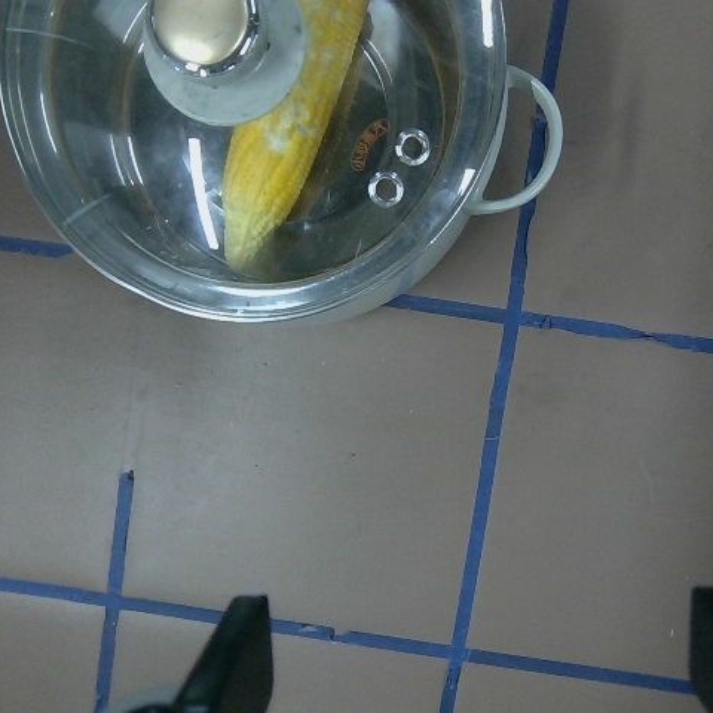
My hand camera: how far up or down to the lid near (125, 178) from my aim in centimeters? 13.1 cm up
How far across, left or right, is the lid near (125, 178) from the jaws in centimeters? 18.1 cm to the left
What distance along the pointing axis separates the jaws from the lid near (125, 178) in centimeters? 24.4 cm
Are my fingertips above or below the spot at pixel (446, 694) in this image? above
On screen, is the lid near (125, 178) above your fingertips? yes
